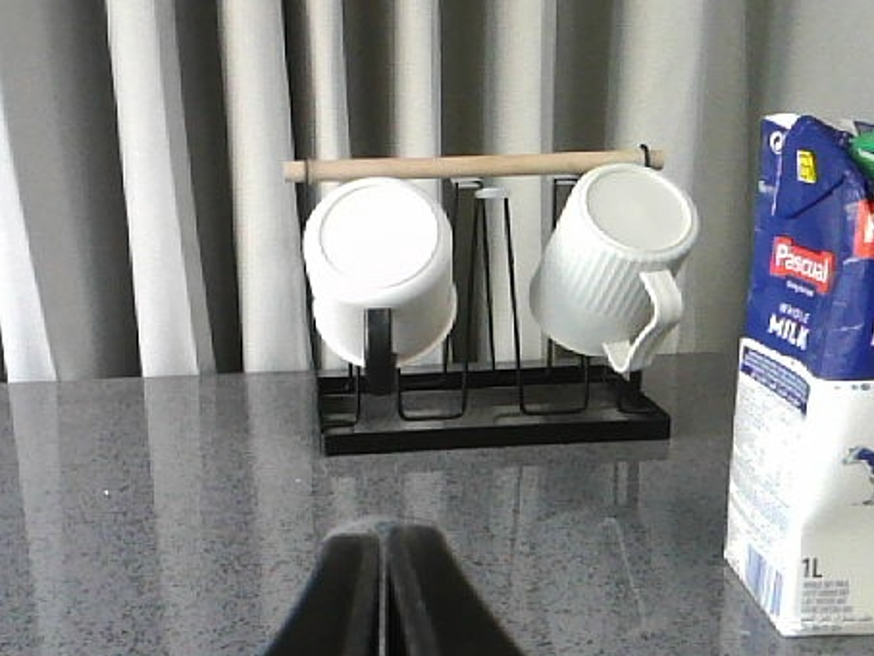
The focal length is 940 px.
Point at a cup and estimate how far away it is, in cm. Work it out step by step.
Position in the image: (603, 293)
Opposite edges: (582, 353), (660, 176)
Apparent span = sqrt((660 - 582)**2 + (353 - 176)**2) = 193 px
True span ~ 11.6 cm
Depth = focal length * true span / apparent span = 940 * 11.6 / 193 = 56.5 cm
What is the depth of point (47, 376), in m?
0.75
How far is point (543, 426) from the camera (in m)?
0.59
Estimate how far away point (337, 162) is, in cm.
59.8
